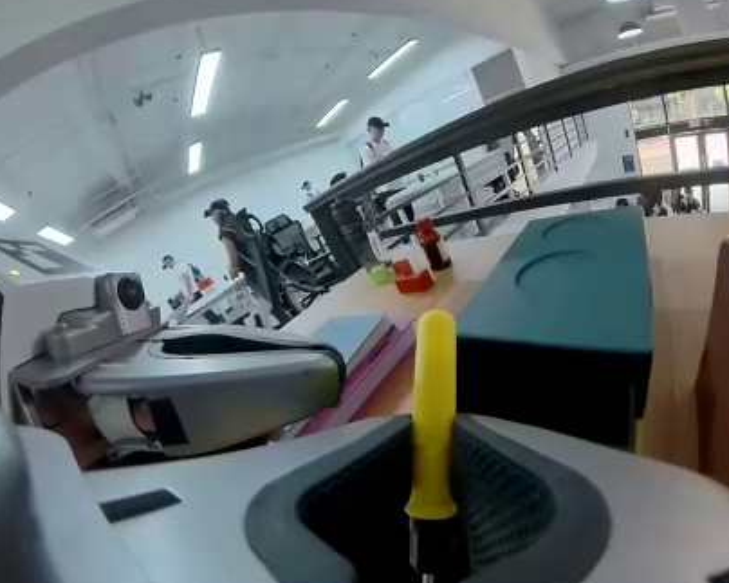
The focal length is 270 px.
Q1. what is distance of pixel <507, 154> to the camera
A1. Around 262.0 cm.

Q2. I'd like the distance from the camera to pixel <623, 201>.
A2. Looks like 455.7 cm.

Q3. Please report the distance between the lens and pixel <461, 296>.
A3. Roughly 38.9 cm.

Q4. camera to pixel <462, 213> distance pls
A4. About 71.6 cm.

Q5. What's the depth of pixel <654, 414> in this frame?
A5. 11.1 cm, roughly.

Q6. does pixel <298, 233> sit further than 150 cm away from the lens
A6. yes

